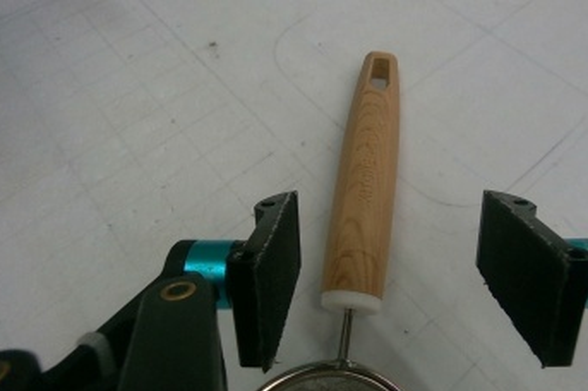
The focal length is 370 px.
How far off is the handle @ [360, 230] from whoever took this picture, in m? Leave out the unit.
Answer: 0.126
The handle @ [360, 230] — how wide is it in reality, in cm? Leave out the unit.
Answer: 2.1
